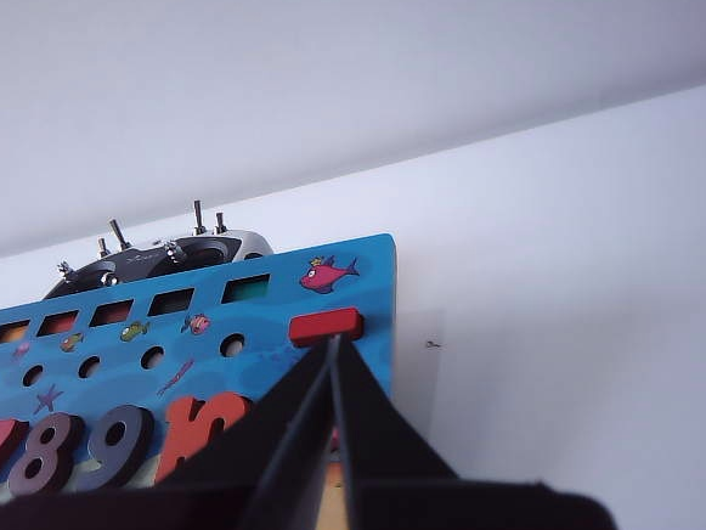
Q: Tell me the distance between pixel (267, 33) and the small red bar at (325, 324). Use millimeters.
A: Approx. 375 millimetres
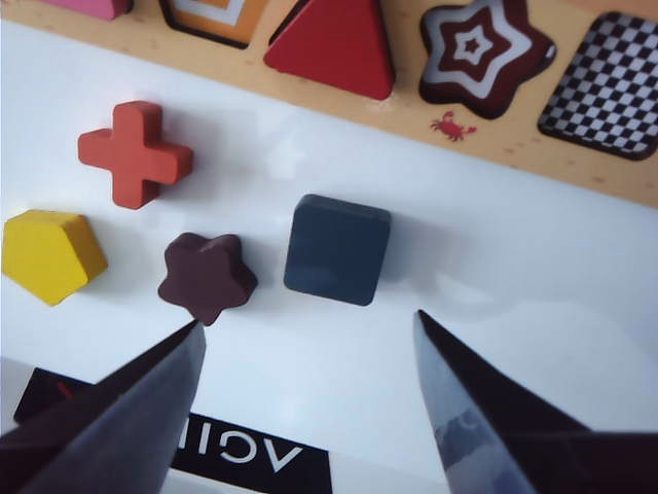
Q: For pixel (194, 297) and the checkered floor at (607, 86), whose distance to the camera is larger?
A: Pixel (194, 297)
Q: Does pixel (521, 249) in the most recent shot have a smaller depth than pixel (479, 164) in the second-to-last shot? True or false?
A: True
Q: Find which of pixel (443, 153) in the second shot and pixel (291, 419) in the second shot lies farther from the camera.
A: Pixel (291, 419) in the second shot
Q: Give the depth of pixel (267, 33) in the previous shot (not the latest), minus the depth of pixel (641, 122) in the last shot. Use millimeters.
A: 392 millimetres
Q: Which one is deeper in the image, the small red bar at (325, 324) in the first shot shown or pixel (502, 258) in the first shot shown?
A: Pixel (502, 258) in the first shot shown
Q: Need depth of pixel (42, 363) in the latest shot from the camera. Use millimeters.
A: Approx. 204 millimetres
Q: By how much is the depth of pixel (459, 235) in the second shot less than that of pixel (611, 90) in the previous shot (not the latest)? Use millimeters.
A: 360 millimetres
